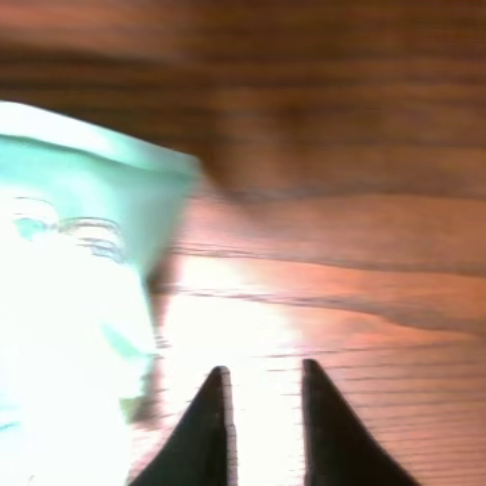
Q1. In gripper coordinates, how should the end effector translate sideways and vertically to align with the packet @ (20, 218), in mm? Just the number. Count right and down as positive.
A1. (-69, -24)

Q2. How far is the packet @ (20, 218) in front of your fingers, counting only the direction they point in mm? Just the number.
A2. 47

